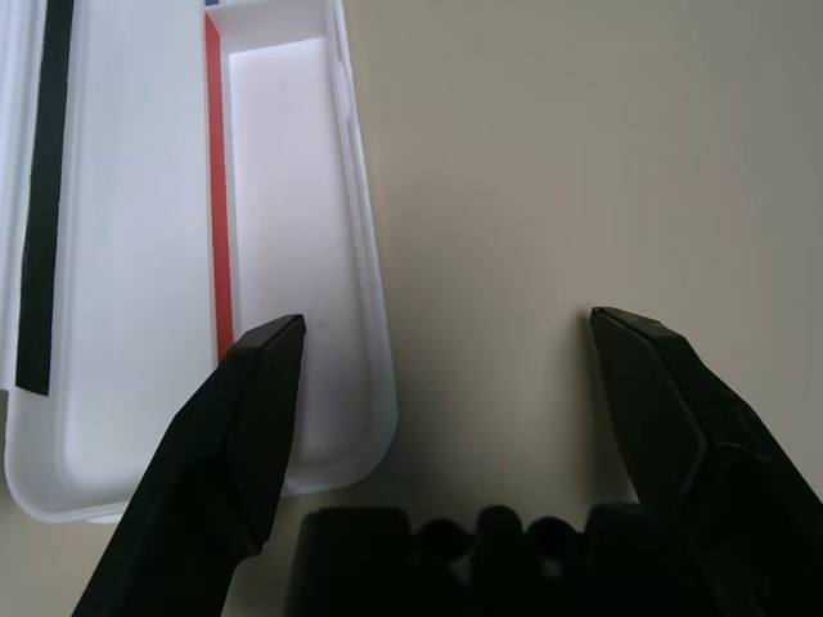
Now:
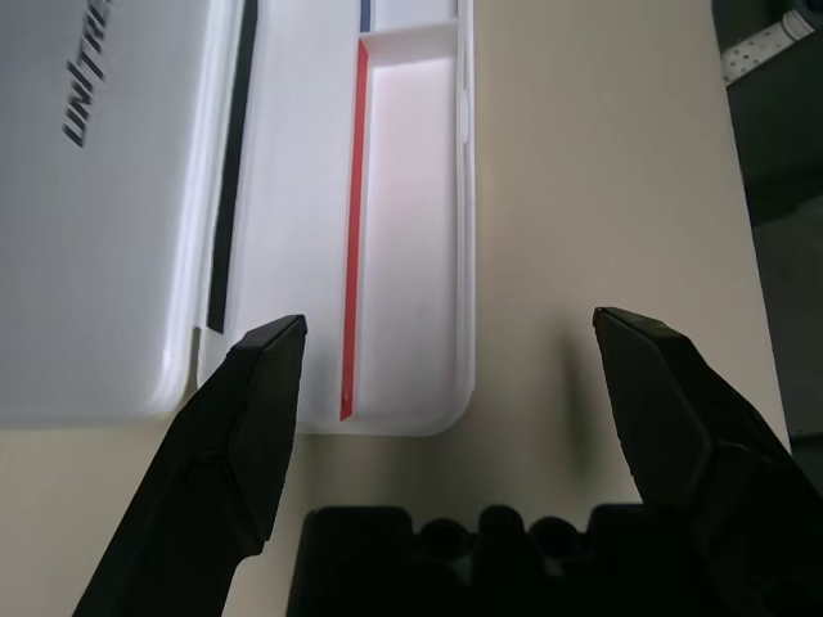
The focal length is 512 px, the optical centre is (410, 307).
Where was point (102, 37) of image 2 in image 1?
out of view
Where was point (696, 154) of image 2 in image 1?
out of view
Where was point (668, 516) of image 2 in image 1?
on the gripper
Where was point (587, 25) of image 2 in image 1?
[798, 131]
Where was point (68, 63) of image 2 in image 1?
out of view
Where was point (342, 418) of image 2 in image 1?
hidden
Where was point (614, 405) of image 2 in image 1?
on the gripper
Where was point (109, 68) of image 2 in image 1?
out of view
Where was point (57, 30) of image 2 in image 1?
out of view
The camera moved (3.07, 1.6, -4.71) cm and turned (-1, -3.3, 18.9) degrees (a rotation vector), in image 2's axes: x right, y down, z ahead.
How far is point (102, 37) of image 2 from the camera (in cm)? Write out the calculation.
Same point in image 1: out of view, so can't triangulate
Estimated depth ≈ 14.1 cm
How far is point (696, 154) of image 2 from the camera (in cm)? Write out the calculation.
Same point in image 1: out of view, so can't triangulate
Estimated depth ≈ 16.2 cm
